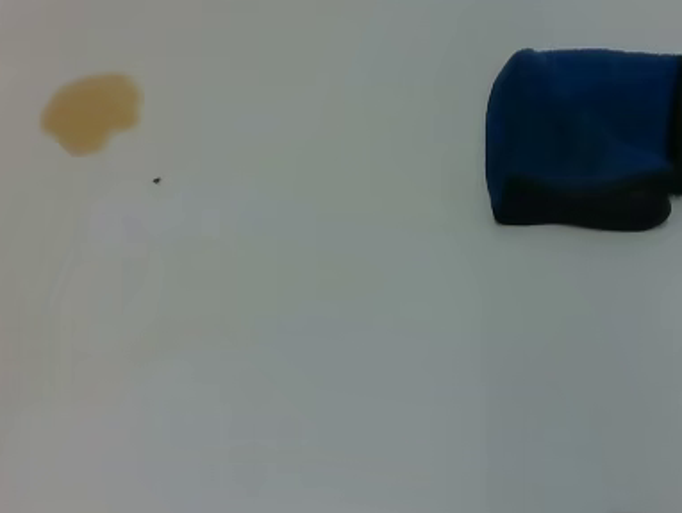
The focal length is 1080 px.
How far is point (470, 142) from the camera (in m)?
0.614
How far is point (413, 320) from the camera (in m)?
0.553
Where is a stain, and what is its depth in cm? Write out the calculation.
Location: (91, 108)
Edges: (56, 137), (132, 82)
Size in pixels = √((132 - 56)² + (137 - 82)²) = 94 px
Real size ≈ 5.5 cm
Distance = focal length × real size / size in pixels = 1080 × 5.5 / 94 = 63.2 cm
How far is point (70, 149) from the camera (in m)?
0.610
